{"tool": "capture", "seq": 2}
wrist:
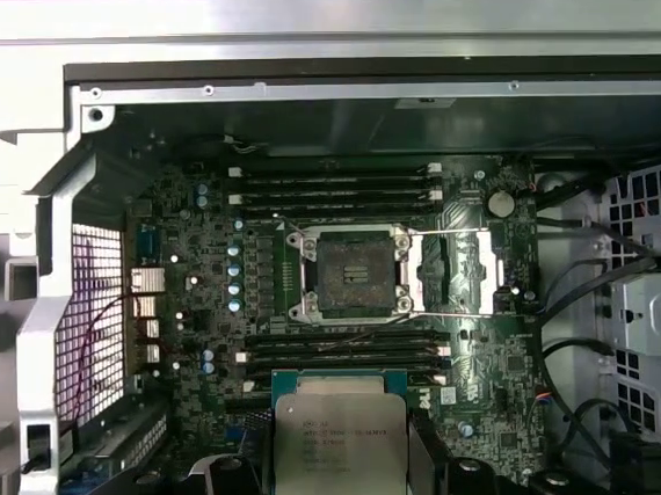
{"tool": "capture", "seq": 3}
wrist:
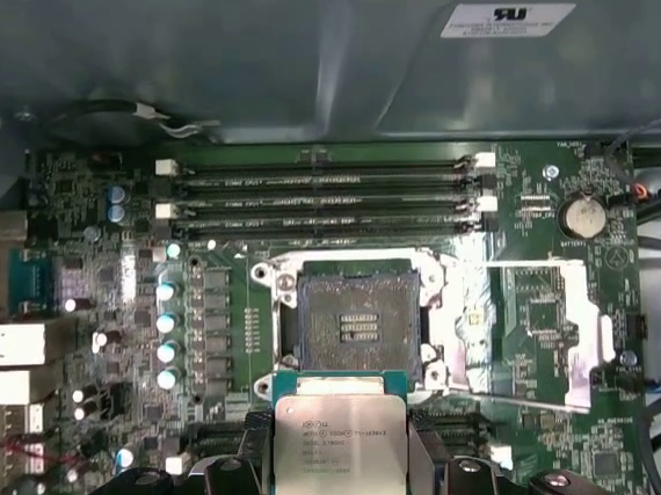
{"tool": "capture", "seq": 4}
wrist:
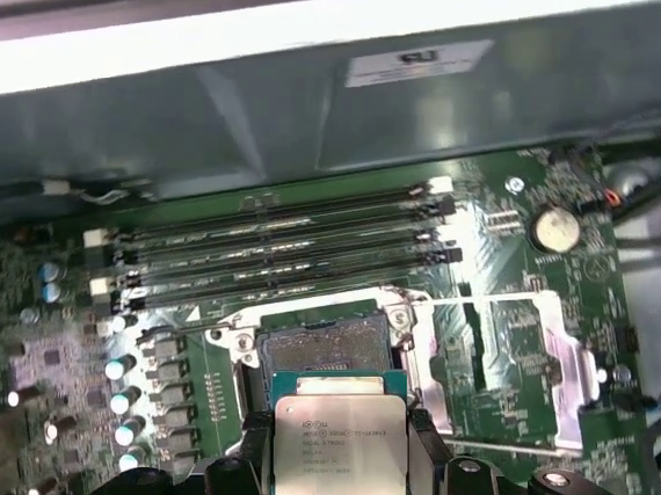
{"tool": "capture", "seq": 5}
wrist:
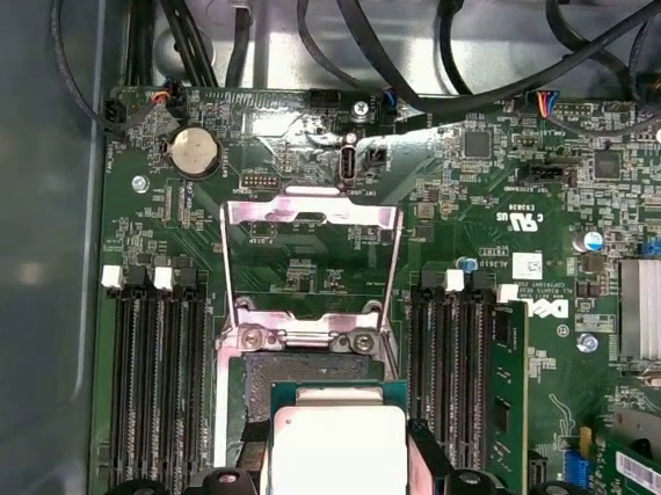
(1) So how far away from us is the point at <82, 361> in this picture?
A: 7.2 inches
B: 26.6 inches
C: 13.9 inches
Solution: A
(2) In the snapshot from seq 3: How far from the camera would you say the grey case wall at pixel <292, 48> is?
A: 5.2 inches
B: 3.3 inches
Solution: A
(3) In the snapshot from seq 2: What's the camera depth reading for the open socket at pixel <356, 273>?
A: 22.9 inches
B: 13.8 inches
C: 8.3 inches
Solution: B
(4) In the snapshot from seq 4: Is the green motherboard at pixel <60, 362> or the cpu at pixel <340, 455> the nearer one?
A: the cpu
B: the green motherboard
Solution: A
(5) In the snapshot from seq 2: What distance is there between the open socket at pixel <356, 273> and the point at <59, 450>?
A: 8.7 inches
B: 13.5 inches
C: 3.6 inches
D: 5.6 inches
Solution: A
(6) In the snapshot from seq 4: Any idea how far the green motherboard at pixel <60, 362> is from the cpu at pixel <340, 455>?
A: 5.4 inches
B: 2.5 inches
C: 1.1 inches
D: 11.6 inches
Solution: A
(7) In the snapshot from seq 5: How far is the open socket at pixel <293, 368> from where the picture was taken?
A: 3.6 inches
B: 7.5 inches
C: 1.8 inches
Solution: B
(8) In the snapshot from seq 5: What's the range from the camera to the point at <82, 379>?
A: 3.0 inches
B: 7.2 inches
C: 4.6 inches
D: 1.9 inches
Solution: B
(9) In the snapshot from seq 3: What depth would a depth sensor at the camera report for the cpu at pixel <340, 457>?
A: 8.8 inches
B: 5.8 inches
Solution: B
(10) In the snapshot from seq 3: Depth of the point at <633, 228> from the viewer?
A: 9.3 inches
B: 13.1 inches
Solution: A
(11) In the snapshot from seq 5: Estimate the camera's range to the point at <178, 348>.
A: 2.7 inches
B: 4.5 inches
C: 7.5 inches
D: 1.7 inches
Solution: C
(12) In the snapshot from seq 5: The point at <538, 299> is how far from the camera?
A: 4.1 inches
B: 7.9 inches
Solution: B
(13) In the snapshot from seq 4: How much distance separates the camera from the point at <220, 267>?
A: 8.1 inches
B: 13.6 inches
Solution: A
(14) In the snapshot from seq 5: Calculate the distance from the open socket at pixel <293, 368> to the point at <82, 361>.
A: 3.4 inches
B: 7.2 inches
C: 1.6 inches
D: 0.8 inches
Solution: A
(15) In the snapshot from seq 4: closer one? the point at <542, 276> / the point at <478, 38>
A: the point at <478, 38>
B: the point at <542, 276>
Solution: A
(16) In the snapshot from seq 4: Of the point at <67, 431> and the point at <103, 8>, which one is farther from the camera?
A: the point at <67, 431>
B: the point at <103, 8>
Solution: A
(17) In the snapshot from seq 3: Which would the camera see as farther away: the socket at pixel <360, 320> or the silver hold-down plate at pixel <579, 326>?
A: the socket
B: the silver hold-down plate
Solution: A
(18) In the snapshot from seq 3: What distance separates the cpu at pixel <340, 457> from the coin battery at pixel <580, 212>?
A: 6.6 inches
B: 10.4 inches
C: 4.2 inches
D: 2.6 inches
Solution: A
